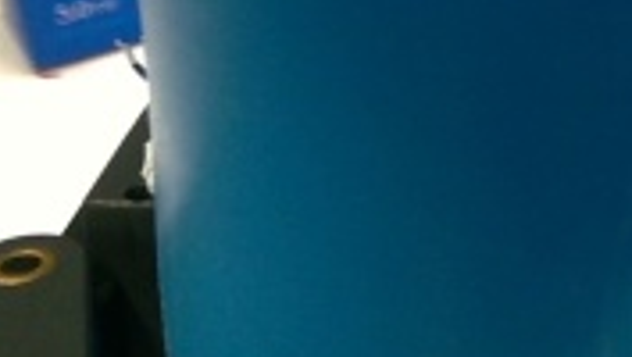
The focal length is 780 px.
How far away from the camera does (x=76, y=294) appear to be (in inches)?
3.01

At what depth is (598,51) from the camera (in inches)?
1.66

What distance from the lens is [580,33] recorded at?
4.2 cm

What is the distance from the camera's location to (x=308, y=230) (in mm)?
55

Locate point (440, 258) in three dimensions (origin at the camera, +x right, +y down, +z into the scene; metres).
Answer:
(0.008, 0.005, 0.052)

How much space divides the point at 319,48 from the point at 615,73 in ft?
0.06

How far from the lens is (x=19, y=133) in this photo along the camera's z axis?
0.39m

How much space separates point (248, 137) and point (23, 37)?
400 millimetres

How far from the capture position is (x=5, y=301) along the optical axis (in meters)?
0.07

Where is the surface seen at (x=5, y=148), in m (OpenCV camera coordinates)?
(-0.149, -0.016, 0.380)

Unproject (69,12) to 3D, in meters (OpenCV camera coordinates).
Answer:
(-0.133, -0.091, 0.418)

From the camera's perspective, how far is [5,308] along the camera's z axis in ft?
0.24

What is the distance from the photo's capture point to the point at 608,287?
51 mm

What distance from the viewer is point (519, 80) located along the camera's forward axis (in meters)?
0.04
